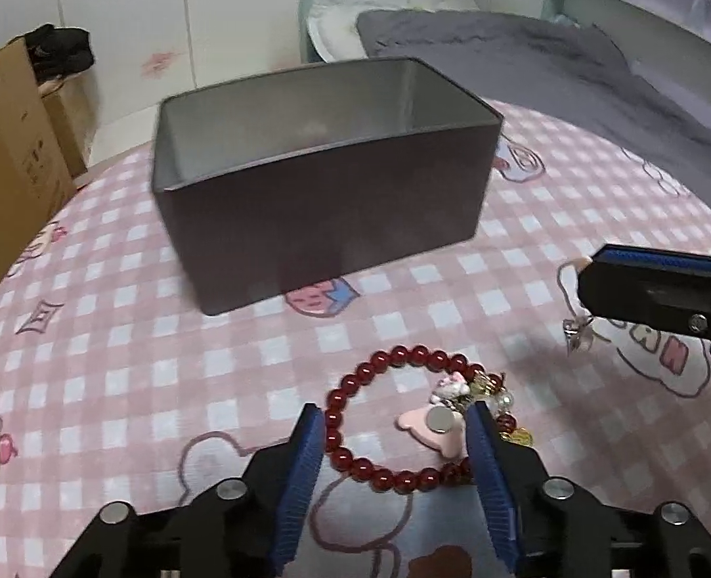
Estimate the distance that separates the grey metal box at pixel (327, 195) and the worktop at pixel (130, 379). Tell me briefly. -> About 4.3 inches, straight-line.
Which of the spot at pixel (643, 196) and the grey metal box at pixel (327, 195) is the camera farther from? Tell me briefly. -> It would be the spot at pixel (643, 196).
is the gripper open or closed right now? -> The gripper is open.
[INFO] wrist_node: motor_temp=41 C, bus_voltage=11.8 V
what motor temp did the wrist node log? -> 41 C
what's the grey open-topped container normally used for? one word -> Storage
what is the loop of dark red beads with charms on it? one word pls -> Bracelet
